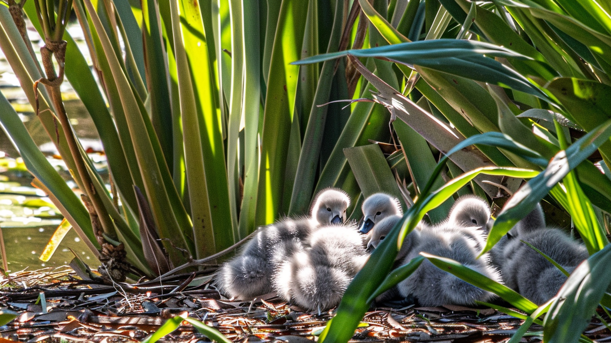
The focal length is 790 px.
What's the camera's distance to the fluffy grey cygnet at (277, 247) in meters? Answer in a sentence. As far as I can tell, the fluffy grey cygnet at (277, 247) is 1.23m from the camera.
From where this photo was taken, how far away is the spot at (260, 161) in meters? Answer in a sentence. The camera's distance to the spot at (260, 161) comes out to 1.40m.
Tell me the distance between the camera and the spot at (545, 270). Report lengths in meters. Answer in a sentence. The depth at the spot at (545, 270) is 1.03m.
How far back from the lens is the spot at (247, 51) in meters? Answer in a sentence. The spot at (247, 51) appears at a camera distance of 1.43m.
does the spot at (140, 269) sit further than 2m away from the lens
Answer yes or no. No
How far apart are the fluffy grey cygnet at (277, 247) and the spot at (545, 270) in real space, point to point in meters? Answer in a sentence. The actual distance between the fluffy grey cygnet at (277, 247) and the spot at (545, 270) is close to 0.41m.
